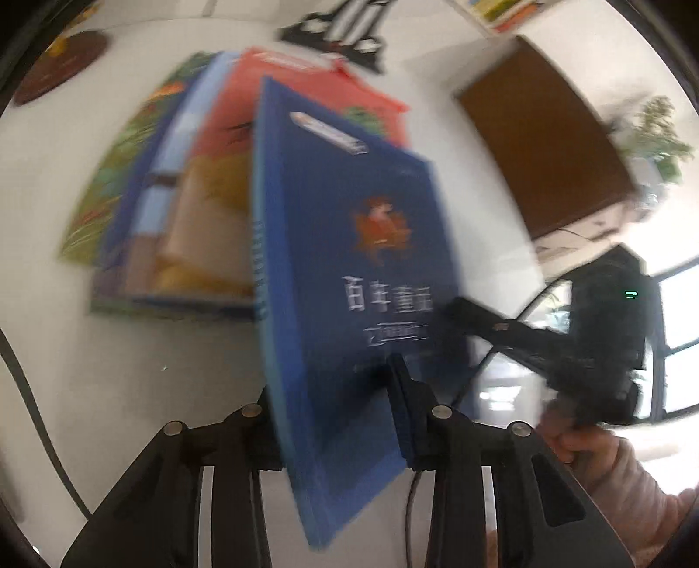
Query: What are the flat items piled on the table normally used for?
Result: They are books, which are normally used for reading.
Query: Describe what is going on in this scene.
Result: A black gripper is holding a dark blue book with Chinese characters on its cover above a white table, next to a pile of colourful books. On the right, a person's hand holds a second black gripper device that reaches toward the same book. A brown panel, a green plant and a window are in the background.
Query: The brown panel located at (545, 144) farther than the red book located at (305, 88) by?
Result: 15.6 cm
Query: For this image, determine the depth of the spot at pixel (222, 181).
Result: 11.8 cm
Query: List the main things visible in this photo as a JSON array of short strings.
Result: ["dark blue book", "stack of colourful books", "white table", "black gripper jaws", "second black gripper device", "person's hand", "black cables", "brown panel", "green plant", "window"]
